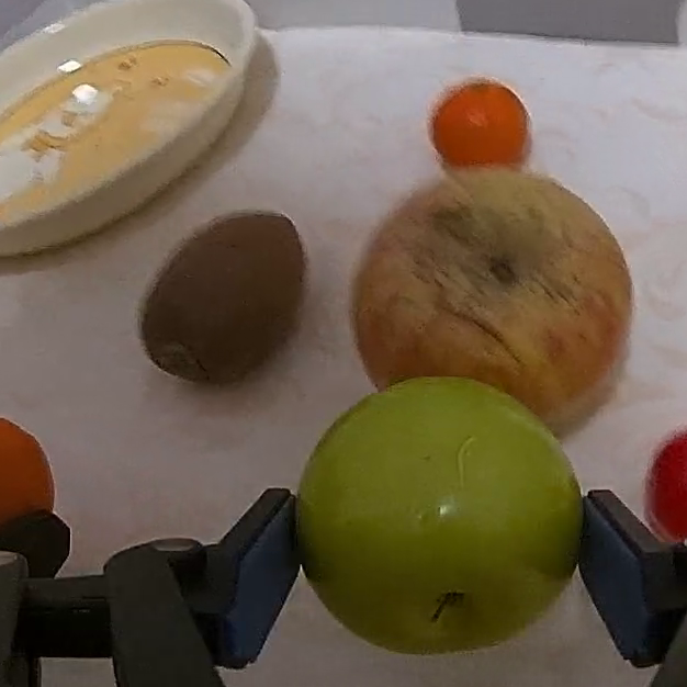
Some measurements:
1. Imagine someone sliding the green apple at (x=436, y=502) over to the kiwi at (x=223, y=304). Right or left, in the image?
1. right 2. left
2. left
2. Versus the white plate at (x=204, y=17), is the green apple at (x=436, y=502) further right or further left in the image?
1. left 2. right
2. right
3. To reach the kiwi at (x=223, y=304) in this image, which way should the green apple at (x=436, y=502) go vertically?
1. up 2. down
1. up
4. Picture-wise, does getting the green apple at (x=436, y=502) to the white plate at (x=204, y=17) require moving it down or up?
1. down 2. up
2. up
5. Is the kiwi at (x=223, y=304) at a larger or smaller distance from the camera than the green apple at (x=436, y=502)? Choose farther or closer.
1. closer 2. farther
2. farther
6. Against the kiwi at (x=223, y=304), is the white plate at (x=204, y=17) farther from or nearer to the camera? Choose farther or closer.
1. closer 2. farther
2. farther
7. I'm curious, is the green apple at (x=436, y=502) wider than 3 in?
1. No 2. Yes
1. No
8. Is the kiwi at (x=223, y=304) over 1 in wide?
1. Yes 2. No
1. Yes
